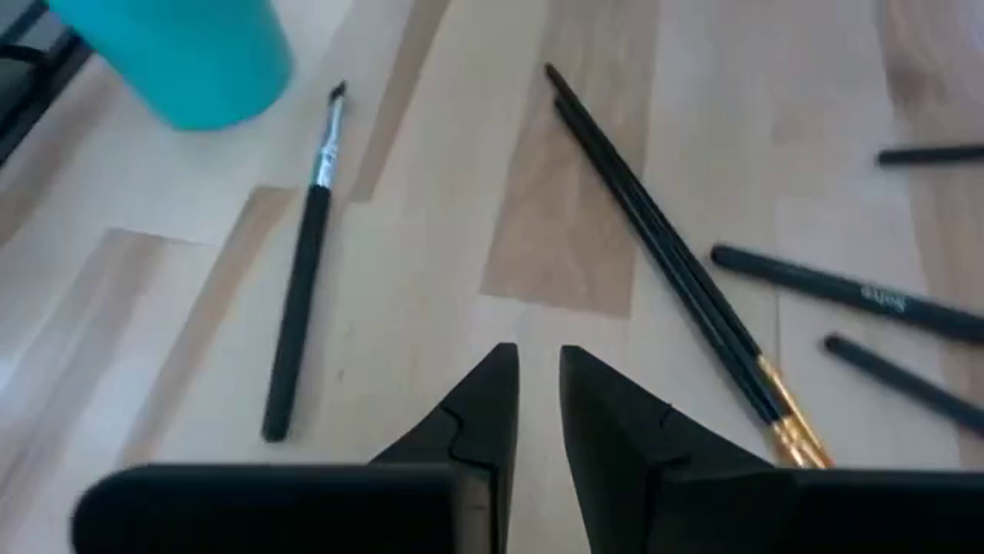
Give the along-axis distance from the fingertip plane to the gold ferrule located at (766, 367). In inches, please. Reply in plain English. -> Along the tool axis, the gold ferrule located at (766, 367) sits beyond the tool tip by 1.0 in.
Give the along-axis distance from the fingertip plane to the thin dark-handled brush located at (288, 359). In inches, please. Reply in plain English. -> Along the tool axis, the thin dark-handled brush located at (288, 359) sits beyond the tool tip by 1.2 in.
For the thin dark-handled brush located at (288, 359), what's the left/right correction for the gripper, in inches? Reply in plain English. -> Laterally, the thin dark-handled brush located at (288, 359) lies away from the gripper tips by 2.7 in to the left.
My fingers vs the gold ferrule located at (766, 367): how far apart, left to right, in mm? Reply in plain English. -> Laterally, the gold ferrule located at (766, 367) lies away from the gripper tips by 66 mm to the right.
